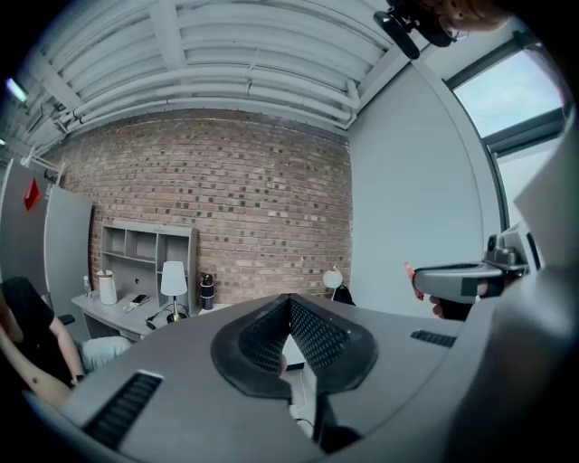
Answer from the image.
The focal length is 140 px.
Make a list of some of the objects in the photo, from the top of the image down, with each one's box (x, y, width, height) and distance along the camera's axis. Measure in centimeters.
1. white table lamp: [161, 261, 26, 62]; 58.3 cm
2. white table lamp: [323, 265, 20, 35]; 83.6 cm

